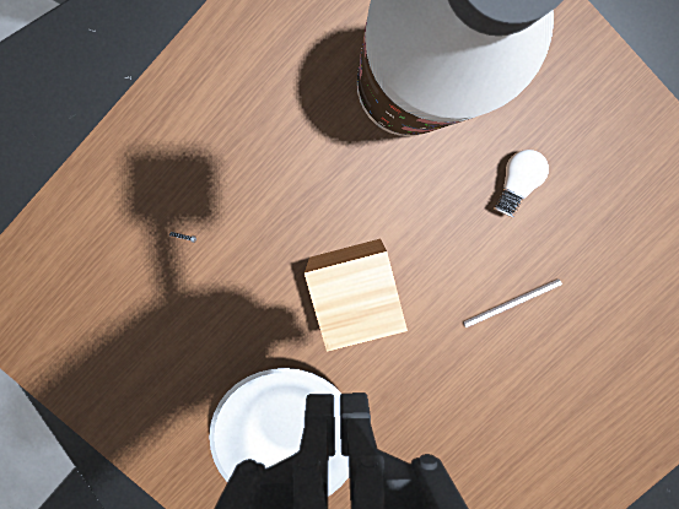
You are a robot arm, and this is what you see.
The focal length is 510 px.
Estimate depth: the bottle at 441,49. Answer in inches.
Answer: roughly 5.9 inches
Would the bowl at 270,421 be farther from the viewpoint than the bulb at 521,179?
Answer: yep
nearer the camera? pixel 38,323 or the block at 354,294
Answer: the block at 354,294
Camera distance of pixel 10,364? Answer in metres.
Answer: roughly 0.343 metres
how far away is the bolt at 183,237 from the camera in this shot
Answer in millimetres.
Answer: roughly 322 millimetres
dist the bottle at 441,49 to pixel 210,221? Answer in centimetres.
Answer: roughly 21.1 centimetres
